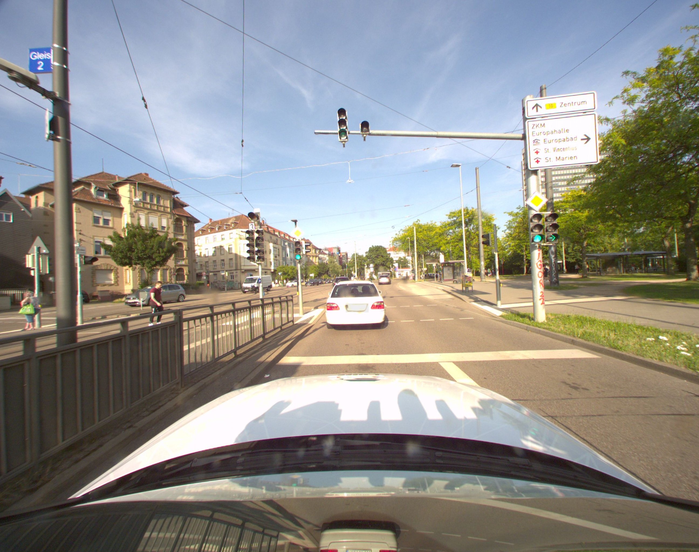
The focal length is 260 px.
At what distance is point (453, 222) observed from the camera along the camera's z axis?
4161 cm

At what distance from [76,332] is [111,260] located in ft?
117

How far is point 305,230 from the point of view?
1124cm

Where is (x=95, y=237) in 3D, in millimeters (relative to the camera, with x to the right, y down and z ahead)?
(-33088, -4718, 33464)

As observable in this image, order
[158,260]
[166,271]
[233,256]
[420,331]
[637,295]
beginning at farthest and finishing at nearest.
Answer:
[233,256], [166,271], [158,260], [637,295], [420,331]

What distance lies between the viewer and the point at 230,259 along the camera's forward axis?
63.8 metres

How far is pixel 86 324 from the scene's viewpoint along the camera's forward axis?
6.97 ft

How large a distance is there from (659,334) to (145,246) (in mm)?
37937

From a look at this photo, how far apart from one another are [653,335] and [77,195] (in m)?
8.99

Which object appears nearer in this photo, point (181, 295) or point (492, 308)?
point (492, 308)

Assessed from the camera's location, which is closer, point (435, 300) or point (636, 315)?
point (636, 315)

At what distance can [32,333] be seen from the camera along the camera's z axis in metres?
1.79

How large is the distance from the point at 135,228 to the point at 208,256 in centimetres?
4035

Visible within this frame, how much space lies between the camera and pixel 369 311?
6987 millimetres

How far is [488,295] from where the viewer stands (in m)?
14.9

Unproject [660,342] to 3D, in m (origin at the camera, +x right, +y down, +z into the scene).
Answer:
(5.56, 1.22, 4.76)

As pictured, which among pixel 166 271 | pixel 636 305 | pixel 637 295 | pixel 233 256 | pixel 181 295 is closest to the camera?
pixel 636 305

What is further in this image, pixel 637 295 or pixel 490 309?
pixel 637 295

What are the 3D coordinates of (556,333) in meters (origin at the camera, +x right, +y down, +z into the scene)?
(4.66, 1.34, 6.04)

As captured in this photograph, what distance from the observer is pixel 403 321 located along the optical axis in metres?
8.85

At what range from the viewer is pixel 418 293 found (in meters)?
20.9

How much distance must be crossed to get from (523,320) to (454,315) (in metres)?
2.50

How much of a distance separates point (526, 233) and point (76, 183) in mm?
46884
